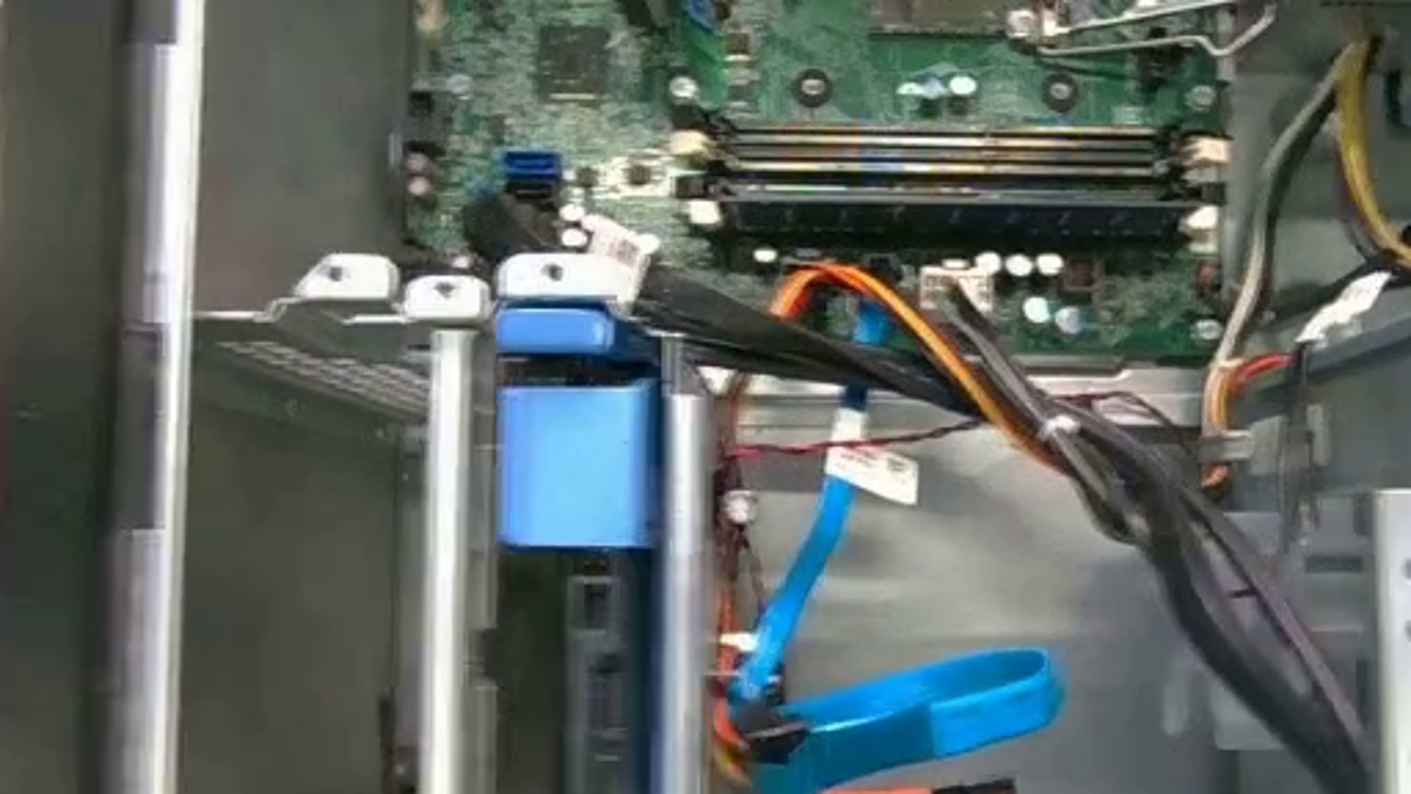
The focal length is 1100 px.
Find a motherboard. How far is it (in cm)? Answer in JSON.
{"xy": [773, 37], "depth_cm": 32.9}
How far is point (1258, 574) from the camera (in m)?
0.236
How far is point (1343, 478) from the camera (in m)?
0.254
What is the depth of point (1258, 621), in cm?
22.3
